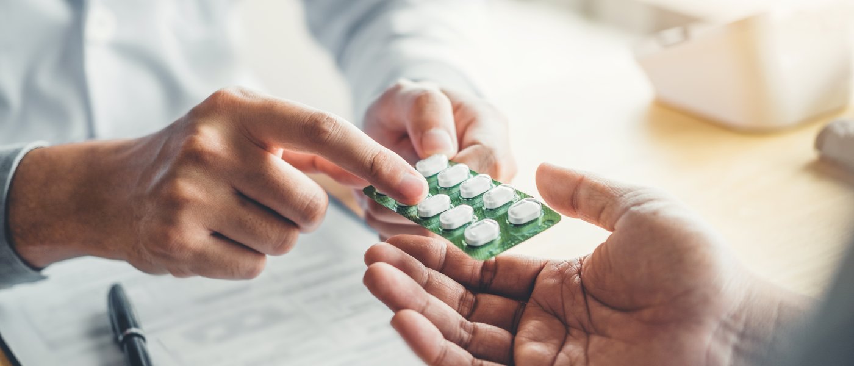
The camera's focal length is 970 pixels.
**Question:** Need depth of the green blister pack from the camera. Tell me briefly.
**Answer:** Looks like 42.5 centimeters.

